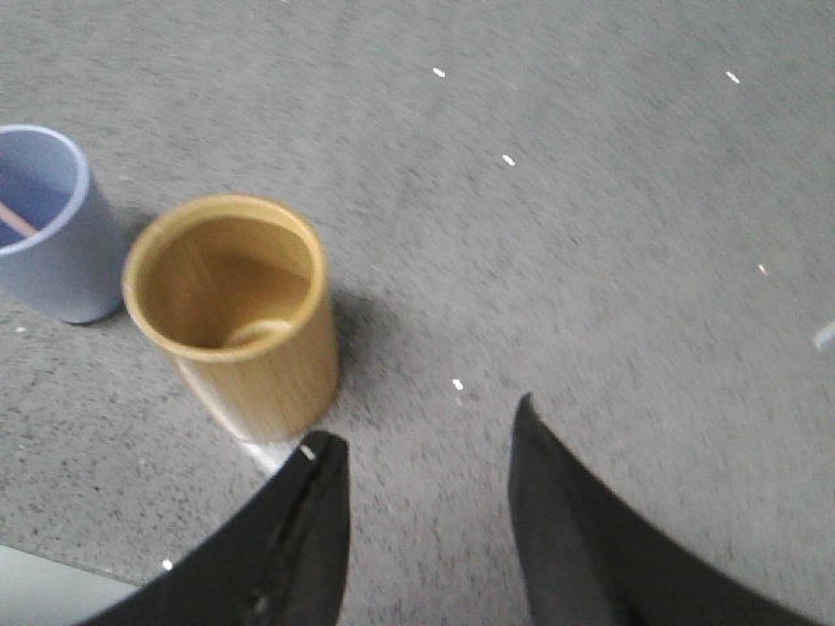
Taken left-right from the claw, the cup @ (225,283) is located ten centimetres left.
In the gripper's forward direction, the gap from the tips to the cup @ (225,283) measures twenty-two centimetres.
